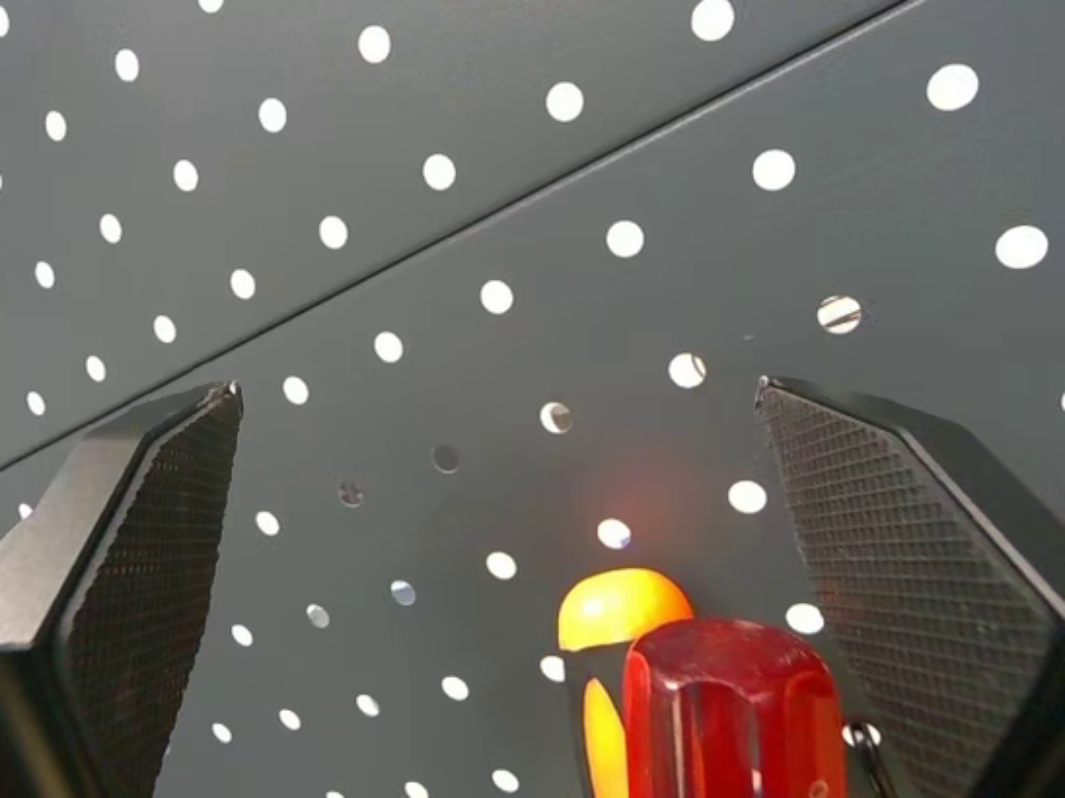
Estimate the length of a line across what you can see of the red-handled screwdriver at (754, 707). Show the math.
True size ≈ 2.9 cm
Endpoints: (624, 707), (838, 707)
Apparent size = 838 − 624 = 214 px
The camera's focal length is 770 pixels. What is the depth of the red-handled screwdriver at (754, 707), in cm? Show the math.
Depth = focal length × true size / apparent size = 770 × 2.9 / 214 = 10.4 cm
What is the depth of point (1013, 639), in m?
0.060
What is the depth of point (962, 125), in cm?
10.4
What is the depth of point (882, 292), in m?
0.114
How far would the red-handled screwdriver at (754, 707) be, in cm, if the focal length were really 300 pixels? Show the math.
Depth = focal length × true size / apparent size = 300 × 2.9 / 214 = 4.1 cm
